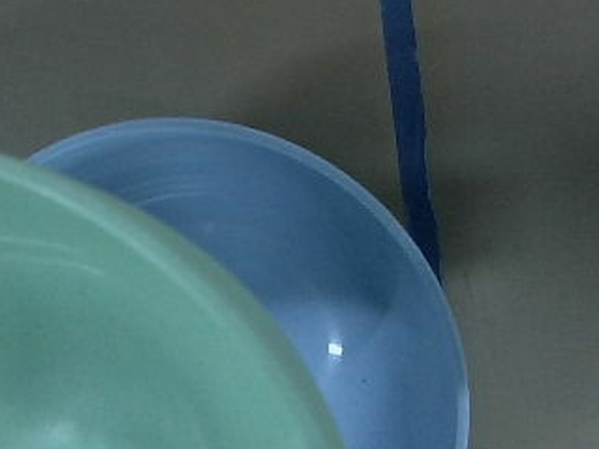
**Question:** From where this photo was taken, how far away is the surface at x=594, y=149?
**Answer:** 10.5 inches

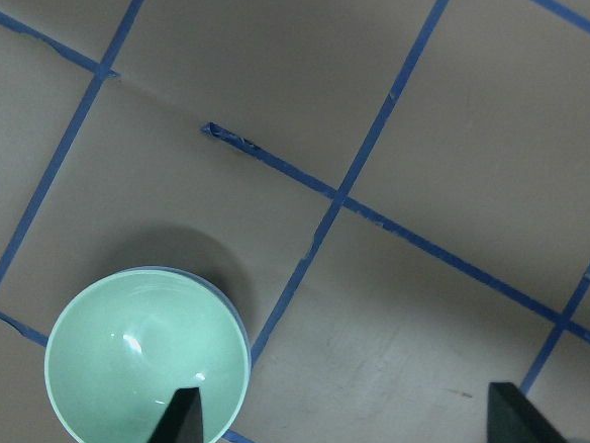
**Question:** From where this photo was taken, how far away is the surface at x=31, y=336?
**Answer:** 17.7 inches

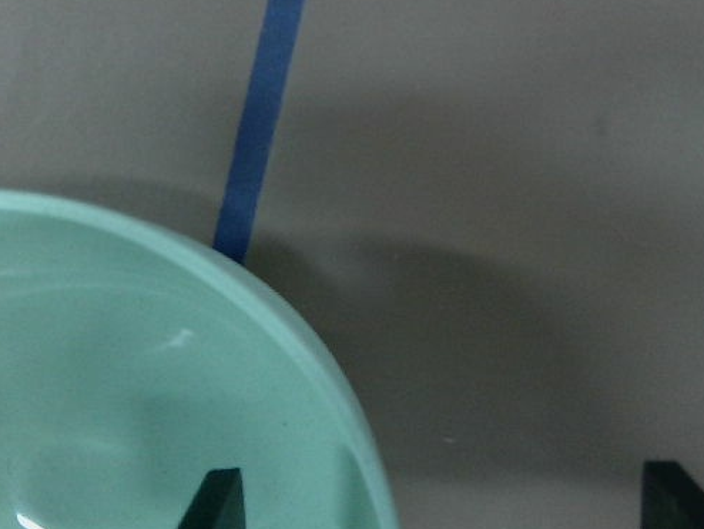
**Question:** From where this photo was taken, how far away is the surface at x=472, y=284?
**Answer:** 6.9 inches

